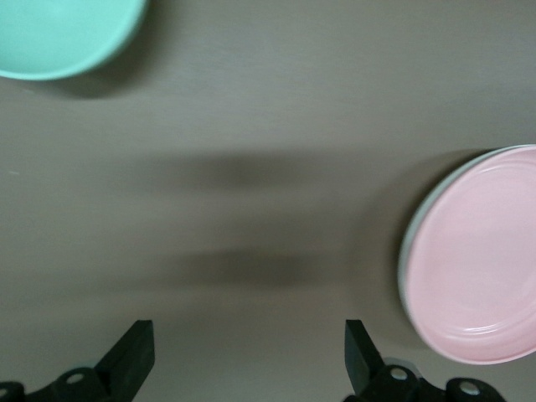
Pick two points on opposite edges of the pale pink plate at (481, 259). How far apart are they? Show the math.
Physical span ≈ 18.8 cm
Edge pixels: (466, 162), (466, 363)
Apparent span = 363 - 162 = 201 px
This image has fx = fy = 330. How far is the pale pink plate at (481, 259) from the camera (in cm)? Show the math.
Distance from the camera = focal length · physical span / apparent span = 330 · 18.8 / 201 = 30.9 cm
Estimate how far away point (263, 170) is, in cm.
26.2
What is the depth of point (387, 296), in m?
0.304
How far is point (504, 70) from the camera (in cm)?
26.5
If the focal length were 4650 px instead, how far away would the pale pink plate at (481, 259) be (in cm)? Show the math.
Distance from the camera = focal length · physical span / apparent span = 4650 · 18.8 / 201 = 434.9 cm
